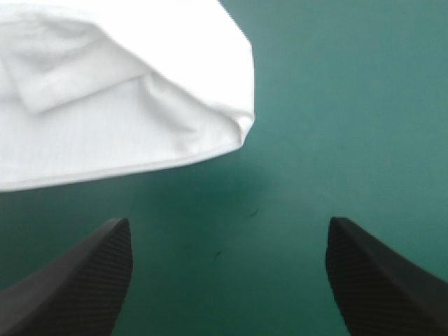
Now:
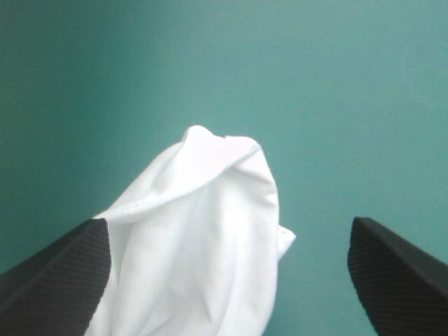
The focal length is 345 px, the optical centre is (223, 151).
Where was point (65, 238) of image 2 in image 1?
on the gripper
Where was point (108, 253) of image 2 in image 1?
on the gripper
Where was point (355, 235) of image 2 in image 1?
on the gripper
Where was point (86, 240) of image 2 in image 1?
on the gripper
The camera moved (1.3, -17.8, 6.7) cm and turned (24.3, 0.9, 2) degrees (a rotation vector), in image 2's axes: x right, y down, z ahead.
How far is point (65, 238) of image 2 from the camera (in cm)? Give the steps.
Match in image 1: it moves with the camera, so can't triangulate
Depth by eye ≈ 10.2 cm
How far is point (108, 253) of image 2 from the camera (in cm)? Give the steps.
Match in image 1: it moves with the camera, so can't triangulate
Depth by eye ≈ 12.2 cm
